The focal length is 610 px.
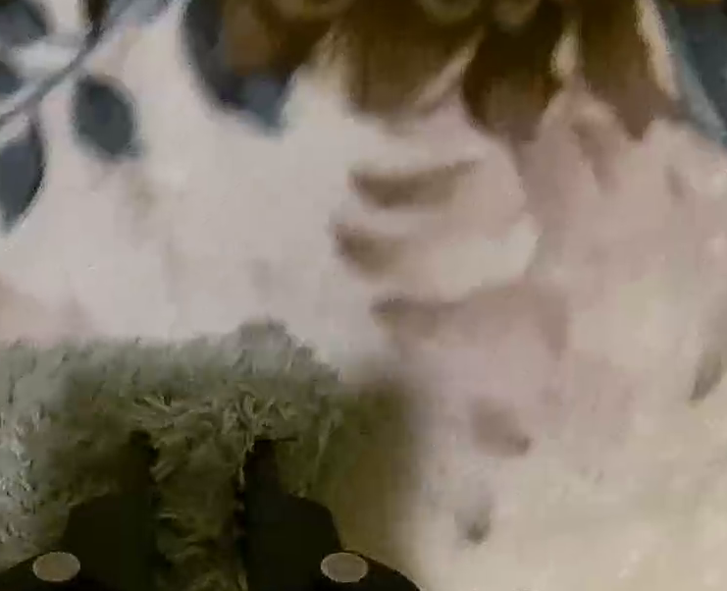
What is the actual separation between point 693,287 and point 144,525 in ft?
0.405

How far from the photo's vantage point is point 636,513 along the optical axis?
0.124 metres

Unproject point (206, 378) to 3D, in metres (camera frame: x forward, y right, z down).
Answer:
(0.126, -0.033, 0.018)

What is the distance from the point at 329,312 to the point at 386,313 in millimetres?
12

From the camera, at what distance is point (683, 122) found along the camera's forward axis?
125mm

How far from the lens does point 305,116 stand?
13.1 centimetres

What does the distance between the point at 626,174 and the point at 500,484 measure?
0.072m

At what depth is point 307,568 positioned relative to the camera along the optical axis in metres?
0.083

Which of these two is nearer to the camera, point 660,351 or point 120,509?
point 120,509

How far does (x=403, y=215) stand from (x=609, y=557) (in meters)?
0.090

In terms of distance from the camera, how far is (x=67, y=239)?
133mm

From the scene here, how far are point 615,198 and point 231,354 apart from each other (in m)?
0.092

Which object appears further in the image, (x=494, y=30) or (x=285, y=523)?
(x=494, y=30)

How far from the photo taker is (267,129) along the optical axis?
0.131 meters

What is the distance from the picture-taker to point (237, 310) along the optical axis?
0.424 ft

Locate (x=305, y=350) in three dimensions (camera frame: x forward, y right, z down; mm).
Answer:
(127, -12, 12)

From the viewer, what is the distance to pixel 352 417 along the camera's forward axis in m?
0.125

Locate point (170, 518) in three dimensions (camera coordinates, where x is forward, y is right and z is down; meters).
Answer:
(0.118, -0.039, 0.047)

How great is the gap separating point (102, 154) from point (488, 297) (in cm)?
9.5

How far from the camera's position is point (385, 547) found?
122 mm

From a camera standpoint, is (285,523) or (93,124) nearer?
(285,523)
